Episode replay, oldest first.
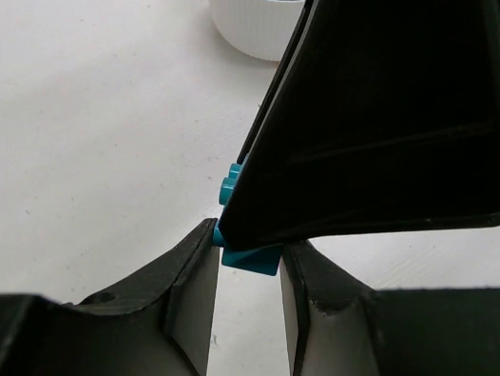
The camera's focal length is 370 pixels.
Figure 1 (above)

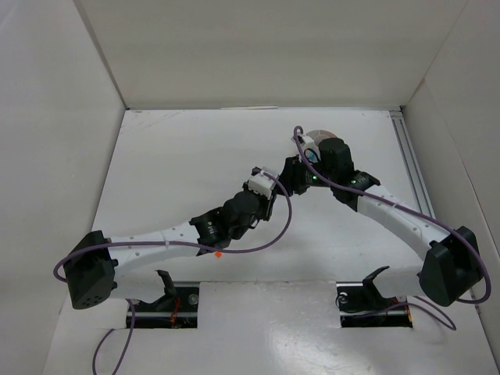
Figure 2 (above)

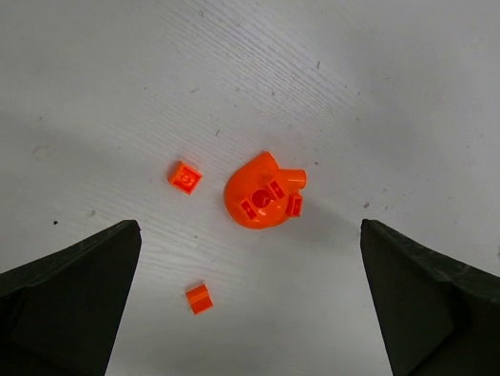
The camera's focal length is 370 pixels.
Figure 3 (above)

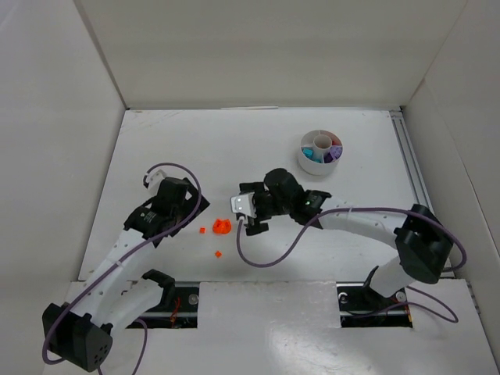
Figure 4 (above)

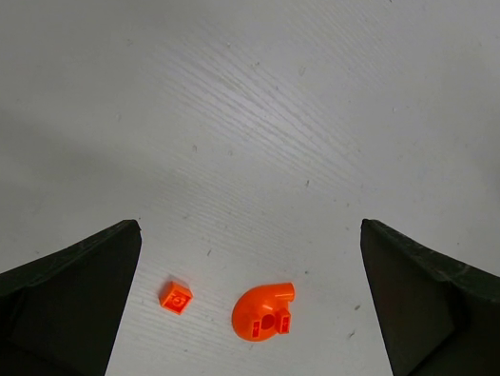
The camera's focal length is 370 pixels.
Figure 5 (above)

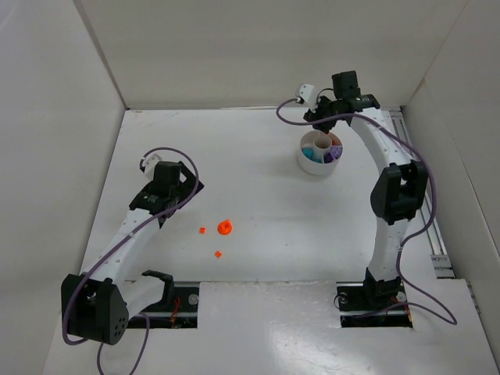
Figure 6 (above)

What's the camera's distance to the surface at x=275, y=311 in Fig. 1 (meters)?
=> 0.305
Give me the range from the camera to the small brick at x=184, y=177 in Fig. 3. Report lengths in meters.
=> 0.245
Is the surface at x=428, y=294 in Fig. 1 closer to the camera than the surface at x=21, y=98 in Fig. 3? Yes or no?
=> Yes
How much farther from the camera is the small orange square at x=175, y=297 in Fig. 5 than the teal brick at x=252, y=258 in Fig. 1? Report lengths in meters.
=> 0.117
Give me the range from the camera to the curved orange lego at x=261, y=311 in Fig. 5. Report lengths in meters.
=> 0.273
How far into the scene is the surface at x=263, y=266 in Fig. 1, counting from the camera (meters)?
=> 0.134
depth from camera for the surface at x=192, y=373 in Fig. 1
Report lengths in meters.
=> 0.095
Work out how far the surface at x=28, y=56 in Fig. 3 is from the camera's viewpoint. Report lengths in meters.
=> 0.197
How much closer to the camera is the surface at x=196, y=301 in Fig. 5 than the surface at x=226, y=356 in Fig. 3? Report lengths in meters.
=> 0.051
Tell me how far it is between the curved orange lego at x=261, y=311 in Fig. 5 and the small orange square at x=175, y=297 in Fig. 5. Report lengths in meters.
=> 0.066
